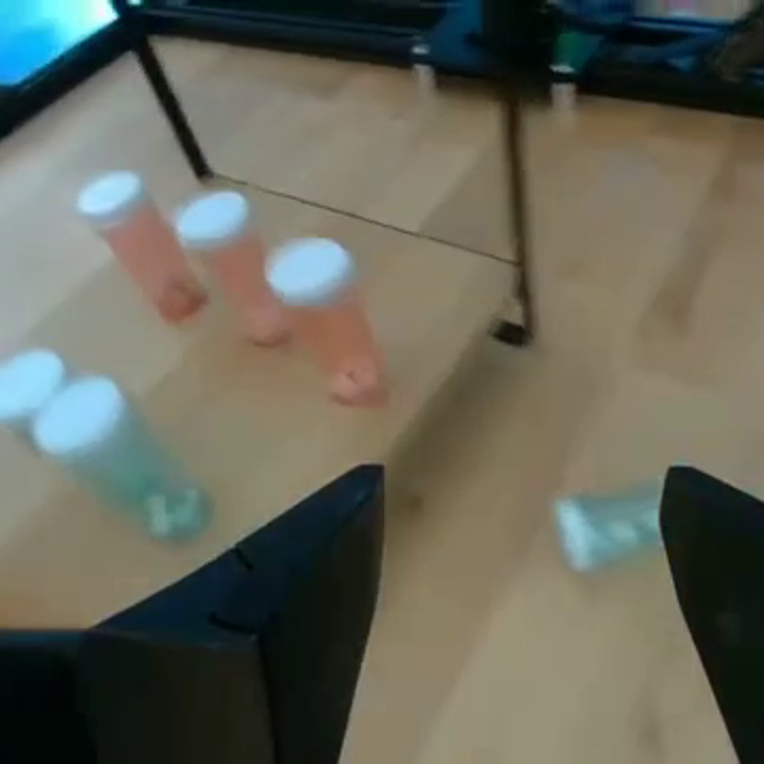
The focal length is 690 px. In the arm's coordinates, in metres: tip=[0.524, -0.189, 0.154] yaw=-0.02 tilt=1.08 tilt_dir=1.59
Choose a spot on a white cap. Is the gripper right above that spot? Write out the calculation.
White cap: pixel (310, 268)
Where the gripper would land: (534, 753)
Offset right in the picture ≈ -0.061 m
Offset up in the picture ≈ 0.117 m
Picture right, in the arm's axes = (cos(yaw), sin(yaw)) = (cos(-0.02), sin(-0.02)) = (1.000, -0.020)
Picture up, in the arm's axes = (-sin(yaw), cos(yaw)) = (0.020, 1.000)
Move = offset right * picture right + offset up * picture up = -0.061 * (1.000, -0.020) + 0.117 * (0.020, 1.000) = (-0.059, 0.118) m
New position = tip + move = (0.524, -0.189) + (-0.059, 0.118) = (0.465, -0.071) m
Distance to move = sqrt((-0.059)^2 + 0.118^2) = 0.132 m
Lined up (within 0.02 m)? 0.132 >= 0.02, so no
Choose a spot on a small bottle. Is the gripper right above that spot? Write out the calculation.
Small bottle: pixel (117, 209)
Where the gripper would land: (534, 753)
Offset right in the picture ≈ -0.146 m
Offset up in the picture ≈ 0.168 m
Picture right, in the arm's axes = (cos(yaw), sin(yaw)) = (cos(-0.02), sin(-0.02)) = (1.000, -0.020)
Picture up, in the arm's axes = (-sin(yaw), cos(yaw)) = (0.020, 1.000)
Move = offset right * picture right + offset up * picture up = -0.146 * (1.000, -0.020) + 0.168 * (0.020, 1.000) = (-0.143, 0.171) m
New position = tip + move = (0.524, -0.189) + (-0.143, 0.171) = (0.381, -0.018) m
Distance to move = sqrt((-0.143)^2 + 0.171^2) = 0.223 m
Lined up (within 0.02 m)? 0.223 >= 0.02, so no
